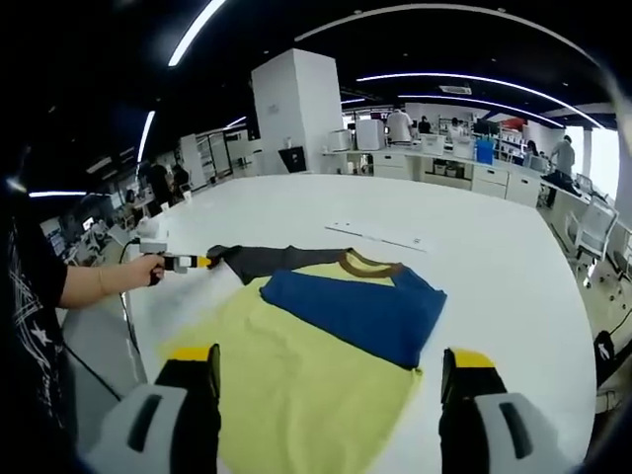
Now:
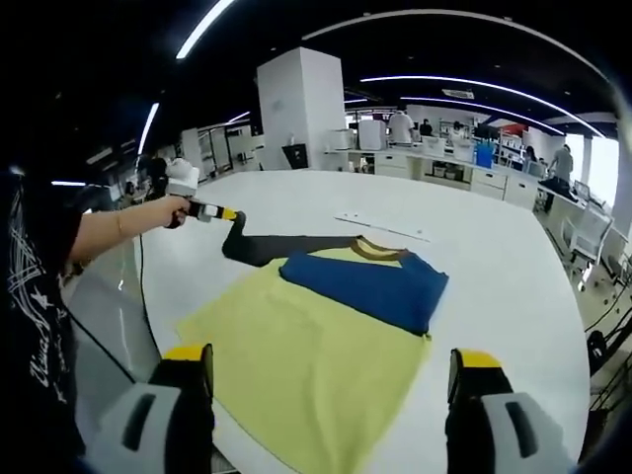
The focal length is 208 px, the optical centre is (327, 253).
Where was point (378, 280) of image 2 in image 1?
[366, 303]
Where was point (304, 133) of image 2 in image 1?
[301, 136]
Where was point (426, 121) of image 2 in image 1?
[424, 119]
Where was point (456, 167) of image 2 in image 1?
[457, 164]
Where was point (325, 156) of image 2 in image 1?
[323, 158]
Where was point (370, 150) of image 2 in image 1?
[369, 150]
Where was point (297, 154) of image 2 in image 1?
[295, 157]
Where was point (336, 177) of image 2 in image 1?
[330, 181]
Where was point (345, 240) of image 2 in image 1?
[333, 254]
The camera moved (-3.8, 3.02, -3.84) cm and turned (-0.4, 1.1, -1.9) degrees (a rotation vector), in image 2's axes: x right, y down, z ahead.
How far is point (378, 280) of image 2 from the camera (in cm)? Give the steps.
Same point in image 1: (366, 303)
Lens distortion: small
Corrected for the turn = (366, 303) rotated by (0.4, -1.1, 1.9) degrees = (360, 302)
Parallax in y = 302 − 280 = 22 px
Pixels from centre = 302 − 253 = 49 px
Depth = (focal length × move down − pixels from centre × move ahead) ÷ parallax = (208 × 3.02 − 49 × (-3.84)) ÷ 22 = (628.16 − (-188.16)) ÷ 22 = 816.32 ÷ 22 = 37.1 cm
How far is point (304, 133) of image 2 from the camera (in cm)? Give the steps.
Same point in image 1: (301, 136)
Lens distortion: too large to triangulate
Depth by eye ≈ 262.8 cm
